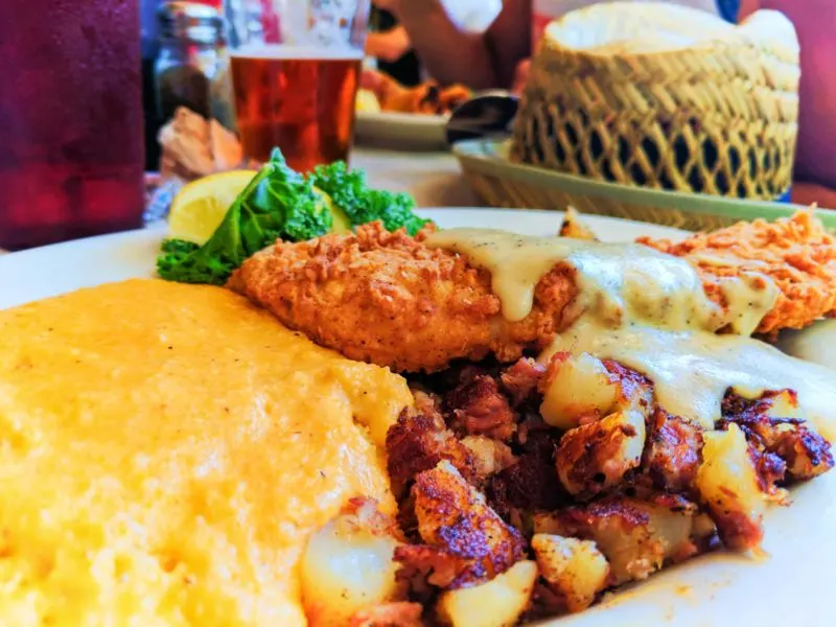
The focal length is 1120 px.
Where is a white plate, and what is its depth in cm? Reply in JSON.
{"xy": [401, 130], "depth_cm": 89.4}
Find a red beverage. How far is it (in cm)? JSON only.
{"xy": [296, 102], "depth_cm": 64.4}
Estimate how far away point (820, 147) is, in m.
0.812
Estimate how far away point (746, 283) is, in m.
0.452
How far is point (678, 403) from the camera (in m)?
0.401
